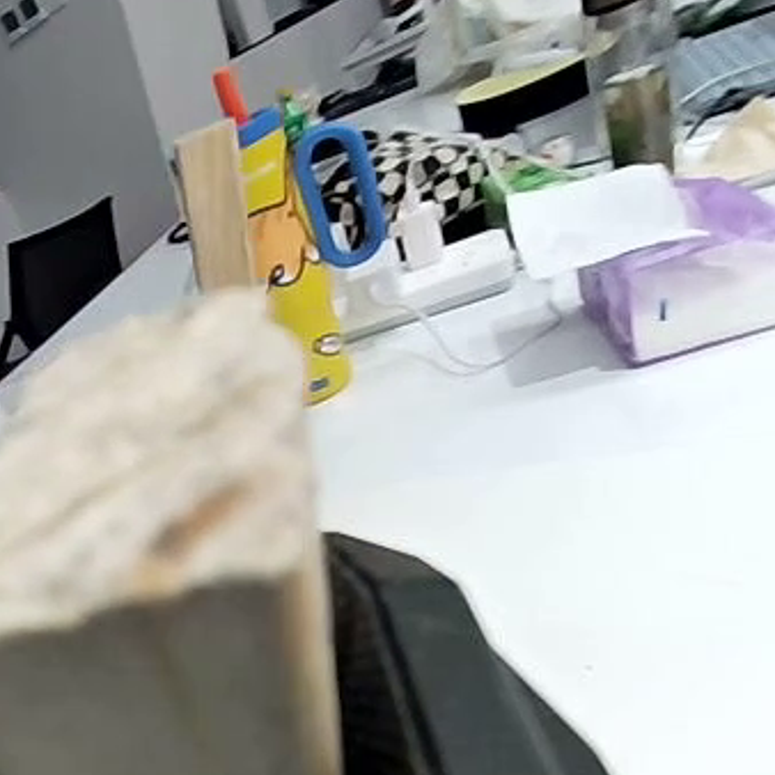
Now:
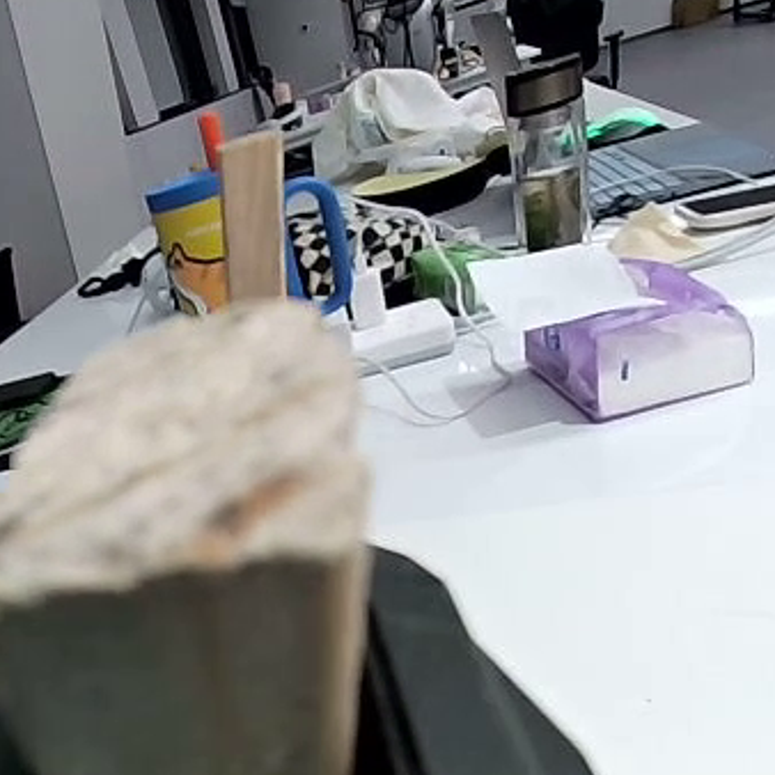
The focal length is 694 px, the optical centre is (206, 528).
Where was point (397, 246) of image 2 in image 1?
[463, 173]
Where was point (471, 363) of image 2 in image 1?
[526, 301]
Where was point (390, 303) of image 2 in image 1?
[450, 238]
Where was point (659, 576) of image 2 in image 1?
[644, 541]
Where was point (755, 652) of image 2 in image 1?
[716, 625]
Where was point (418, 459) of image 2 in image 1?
[443, 413]
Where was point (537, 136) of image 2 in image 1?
[618, 34]
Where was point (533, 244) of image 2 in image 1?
[617, 156]
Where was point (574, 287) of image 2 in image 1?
[619, 219]
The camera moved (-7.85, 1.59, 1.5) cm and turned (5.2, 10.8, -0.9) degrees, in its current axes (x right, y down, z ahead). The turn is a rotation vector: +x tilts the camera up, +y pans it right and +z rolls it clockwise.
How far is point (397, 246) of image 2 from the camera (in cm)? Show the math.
Same point in image 1: (463, 173)
Lens distortion: small
Corrected for the turn = (463, 173) rotated by (-5.2, -10.8, 0.9) degrees = (320, 267)
Parallax in x = 320 − 397 = -77 px
Pixels from centre = 320 − 206 = 114 px
Depth = (focal length × move right − pixels from centre × move ahead) ÷ parallax = (694 × (-7.85) − 114 × 1.5) ÷ (-77) = (-5447.9 − 171) ÷ (-77) = -5618.9 ÷ (-77) = 73.0 cm
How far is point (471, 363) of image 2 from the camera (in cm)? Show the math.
Same point in image 1: (526, 301)
Lens distortion: small
Corrected for the turn = (526, 301) rotated by (-5.2, -10.8, 0.9) degrees = (376, 385)
Parallax in x = 376 − 471 = -95 px
Pixels from centre = 376 − 206 = 170 px
Depth = (focal length × move right − pixels from centre × move ahead) ÷ parallax = (694 × (-7.85) − 170 × 1.5) ÷ (-95) = (-5447.9 − 255) ÷ (-95) = -5702.9 ÷ (-95) = 60.0 cm
